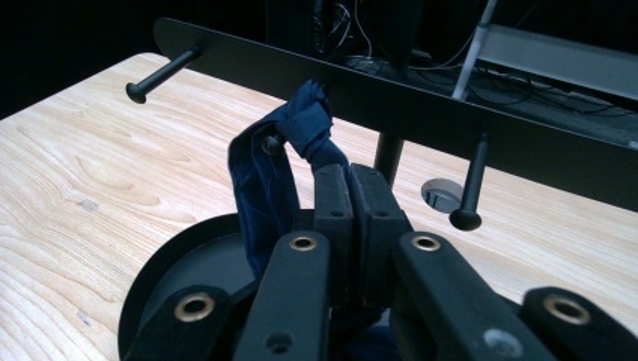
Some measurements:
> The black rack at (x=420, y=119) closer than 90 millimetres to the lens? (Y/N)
N
